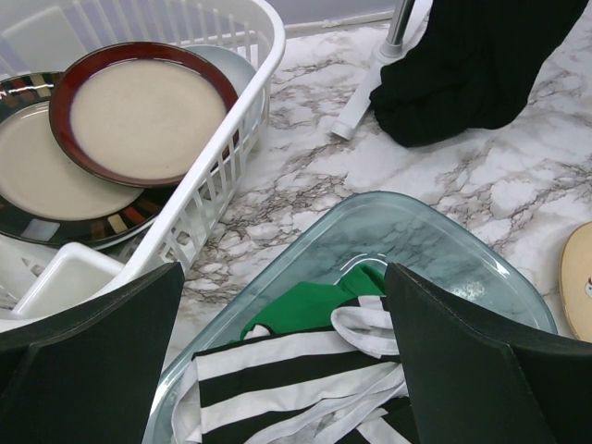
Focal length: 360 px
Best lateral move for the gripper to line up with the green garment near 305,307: right.
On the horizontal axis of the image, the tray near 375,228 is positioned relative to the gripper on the right.
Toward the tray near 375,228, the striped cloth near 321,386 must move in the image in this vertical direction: up.
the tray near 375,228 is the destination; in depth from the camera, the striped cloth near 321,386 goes farther
